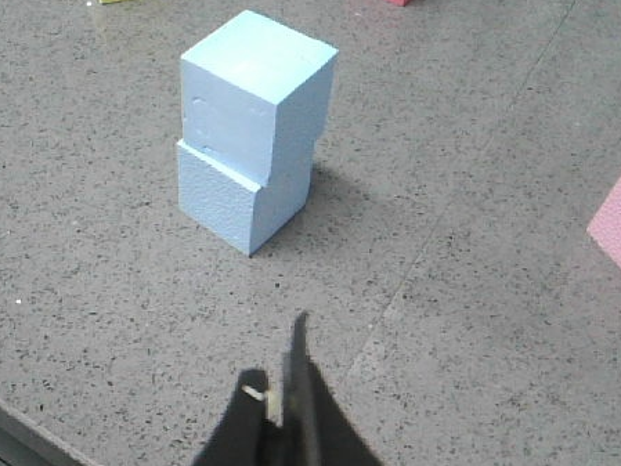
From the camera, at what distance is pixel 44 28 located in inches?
21.32

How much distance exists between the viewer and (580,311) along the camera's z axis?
42.2 cm

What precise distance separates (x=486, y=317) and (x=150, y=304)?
0.646ft

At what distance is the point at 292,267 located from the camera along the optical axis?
0.416 m

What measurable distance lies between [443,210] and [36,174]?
10.65 inches

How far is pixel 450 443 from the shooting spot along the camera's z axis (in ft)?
1.168

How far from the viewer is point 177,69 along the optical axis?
1.734 ft

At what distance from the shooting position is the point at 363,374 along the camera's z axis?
37.5 centimetres

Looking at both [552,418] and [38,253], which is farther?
[38,253]

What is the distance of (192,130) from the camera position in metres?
0.379

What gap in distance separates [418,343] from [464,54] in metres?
0.295

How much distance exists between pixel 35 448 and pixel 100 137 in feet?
0.716

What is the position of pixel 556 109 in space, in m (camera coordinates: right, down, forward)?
(0.192, -0.096, 0.549)

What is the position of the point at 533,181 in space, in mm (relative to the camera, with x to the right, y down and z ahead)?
(156, -36, 492)

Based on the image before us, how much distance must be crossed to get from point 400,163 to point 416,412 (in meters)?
0.190

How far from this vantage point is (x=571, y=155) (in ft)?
1.688

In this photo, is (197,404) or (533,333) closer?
(197,404)

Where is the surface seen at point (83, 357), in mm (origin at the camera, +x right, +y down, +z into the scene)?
(-121, 67, 359)

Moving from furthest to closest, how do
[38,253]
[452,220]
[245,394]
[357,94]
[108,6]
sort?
[108,6]
[357,94]
[452,220]
[38,253]
[245,394]

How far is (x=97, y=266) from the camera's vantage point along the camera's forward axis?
39.8cm

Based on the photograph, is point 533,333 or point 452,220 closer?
point 533,333

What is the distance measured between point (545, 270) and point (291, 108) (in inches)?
7.93

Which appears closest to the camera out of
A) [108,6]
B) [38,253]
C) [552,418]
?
[552,418]
